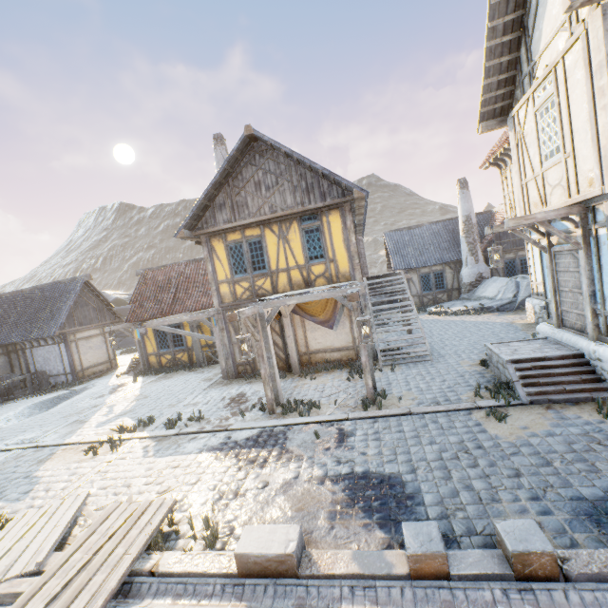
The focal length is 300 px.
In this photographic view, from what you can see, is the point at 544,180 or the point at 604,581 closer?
the point at 604,581

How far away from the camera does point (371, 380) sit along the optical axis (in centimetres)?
782

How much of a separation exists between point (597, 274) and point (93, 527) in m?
10.4

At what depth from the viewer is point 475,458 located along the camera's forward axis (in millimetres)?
5070

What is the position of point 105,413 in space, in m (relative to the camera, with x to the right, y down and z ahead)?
(-7.13, 3.95, 10.94)

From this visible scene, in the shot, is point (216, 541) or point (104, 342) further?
point (104, 342)

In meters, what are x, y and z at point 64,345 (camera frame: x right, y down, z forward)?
(-13.48, 2.32, 17.08)

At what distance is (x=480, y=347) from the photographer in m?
10.8

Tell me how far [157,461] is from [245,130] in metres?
10.2

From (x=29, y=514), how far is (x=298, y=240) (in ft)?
32.1

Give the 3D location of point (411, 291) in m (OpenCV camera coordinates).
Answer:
(7.65, -0.91, 21.56)

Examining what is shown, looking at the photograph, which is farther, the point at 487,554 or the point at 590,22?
the point at 590,22

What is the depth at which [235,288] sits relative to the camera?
12.0 m

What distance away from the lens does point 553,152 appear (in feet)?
22.6

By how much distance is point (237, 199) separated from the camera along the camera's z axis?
37.3ft

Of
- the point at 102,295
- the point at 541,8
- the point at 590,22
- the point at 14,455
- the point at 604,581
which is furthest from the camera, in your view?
the point at 102,295

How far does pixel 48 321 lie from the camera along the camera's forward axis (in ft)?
54.7

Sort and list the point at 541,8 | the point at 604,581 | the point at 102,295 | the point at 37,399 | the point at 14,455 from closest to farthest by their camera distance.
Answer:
1. the point at 604,581
2. the point at 541,8
3. the point at 14,455
4. the point at 37,399
5. the point at 102,295

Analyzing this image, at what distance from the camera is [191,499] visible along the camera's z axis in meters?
5.34

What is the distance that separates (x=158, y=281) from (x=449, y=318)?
16.5 metres

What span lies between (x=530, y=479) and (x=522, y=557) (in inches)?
71.2

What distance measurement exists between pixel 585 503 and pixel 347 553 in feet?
10.2

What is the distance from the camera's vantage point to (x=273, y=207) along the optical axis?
36.6ft
